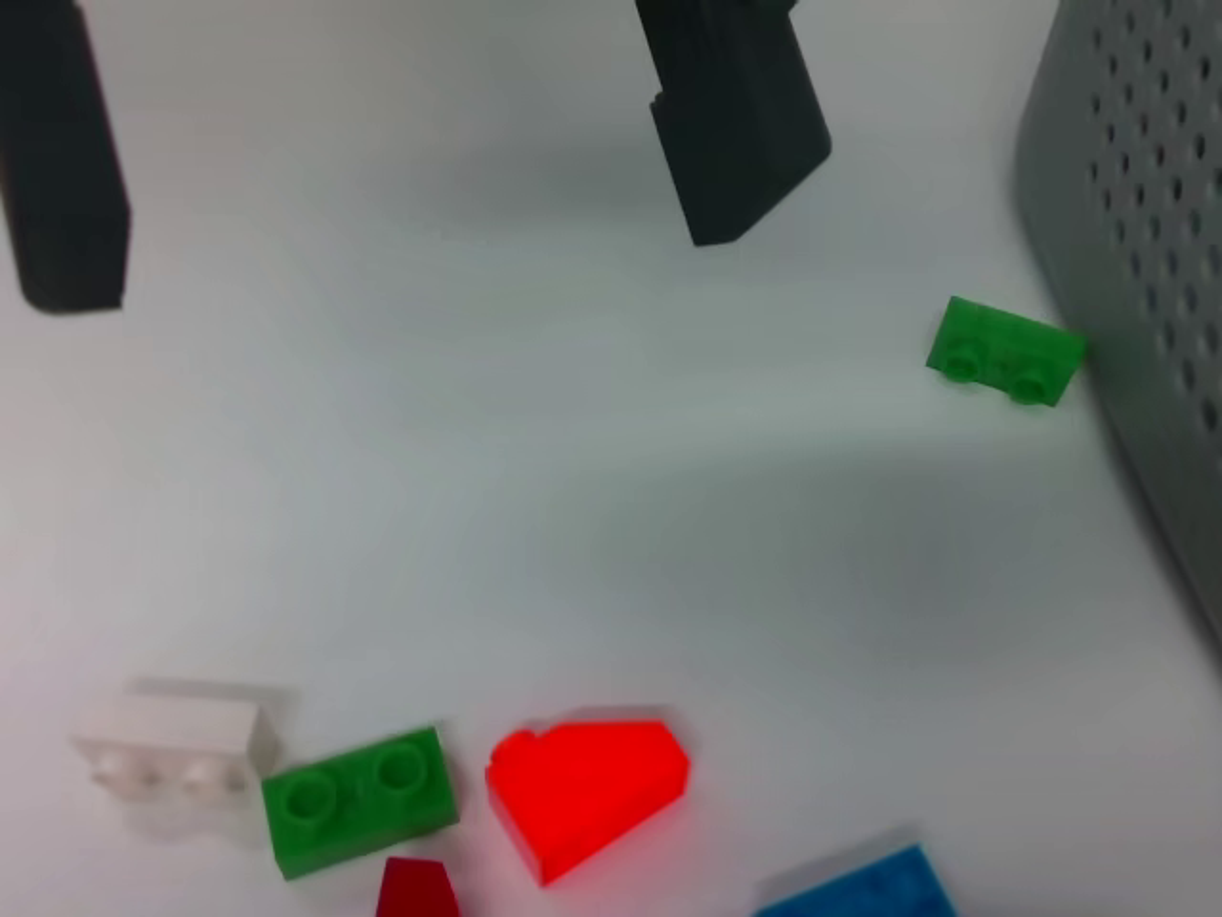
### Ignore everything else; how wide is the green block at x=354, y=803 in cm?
1.7

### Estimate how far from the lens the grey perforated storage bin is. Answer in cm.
24.7

